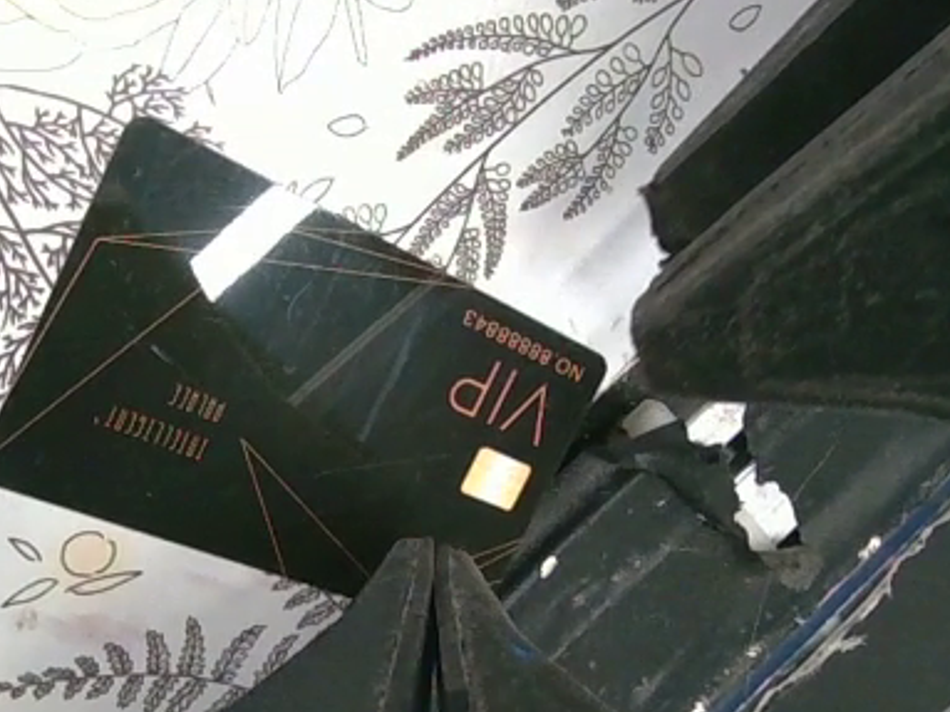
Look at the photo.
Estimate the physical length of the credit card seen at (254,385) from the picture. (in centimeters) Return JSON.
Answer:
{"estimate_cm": 8.5}
